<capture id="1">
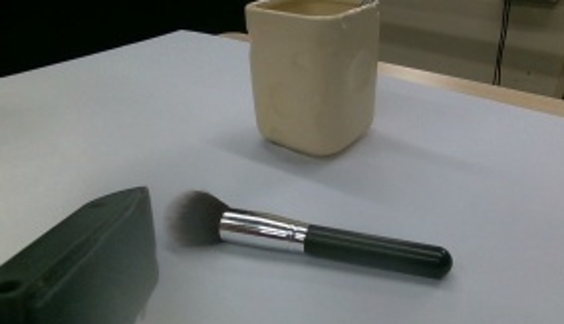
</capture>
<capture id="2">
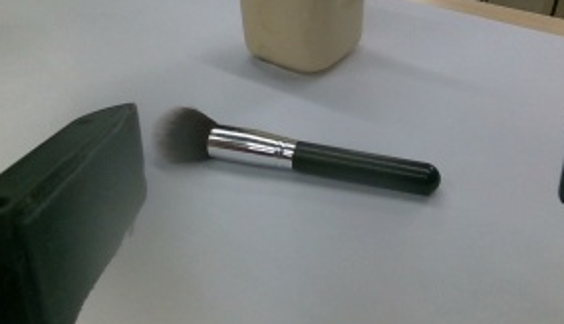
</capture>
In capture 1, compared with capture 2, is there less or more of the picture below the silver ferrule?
Less.
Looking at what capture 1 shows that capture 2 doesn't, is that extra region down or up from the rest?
Up.
